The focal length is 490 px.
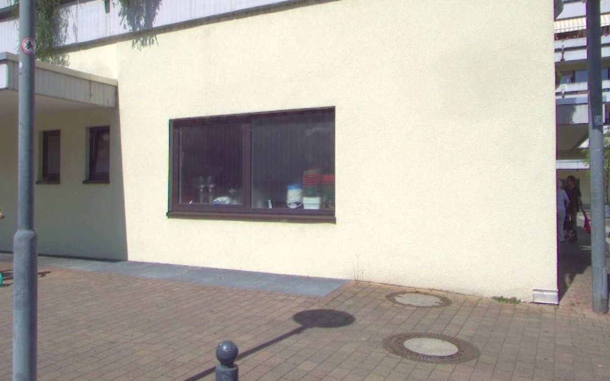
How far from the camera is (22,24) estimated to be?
243 cm

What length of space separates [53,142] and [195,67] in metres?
3.69

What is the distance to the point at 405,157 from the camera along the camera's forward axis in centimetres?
654

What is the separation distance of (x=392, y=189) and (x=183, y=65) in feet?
12.9

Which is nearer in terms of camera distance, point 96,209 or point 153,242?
point 153,242

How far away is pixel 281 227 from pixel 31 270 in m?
4.00

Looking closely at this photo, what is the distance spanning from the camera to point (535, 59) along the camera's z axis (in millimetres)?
5917

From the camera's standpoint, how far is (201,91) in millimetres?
7819

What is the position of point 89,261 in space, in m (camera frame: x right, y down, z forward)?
(-3.73, 1.18, 8.33)

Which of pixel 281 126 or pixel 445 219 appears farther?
pixel 281 126

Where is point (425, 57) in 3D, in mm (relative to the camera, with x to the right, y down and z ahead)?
(1532, -1635, 6417)

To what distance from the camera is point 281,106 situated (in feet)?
23.8

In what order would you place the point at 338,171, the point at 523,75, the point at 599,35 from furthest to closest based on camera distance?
the point at 338,171 > the point at 523,75 > the point at 599,35

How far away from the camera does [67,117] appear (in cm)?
910

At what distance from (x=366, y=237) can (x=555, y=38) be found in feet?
10.5

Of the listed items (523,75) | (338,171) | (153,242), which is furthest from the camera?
(153,242)

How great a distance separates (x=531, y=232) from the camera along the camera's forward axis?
5971 mm

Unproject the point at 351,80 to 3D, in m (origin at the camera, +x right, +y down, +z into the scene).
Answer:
(0.62, -1.45, 6.80)

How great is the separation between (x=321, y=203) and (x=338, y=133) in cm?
102

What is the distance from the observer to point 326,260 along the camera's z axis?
6966 millimetres

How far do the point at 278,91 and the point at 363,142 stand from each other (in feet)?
4.88

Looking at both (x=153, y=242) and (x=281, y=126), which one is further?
(x=153, y=242)

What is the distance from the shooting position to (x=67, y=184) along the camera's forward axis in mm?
9066
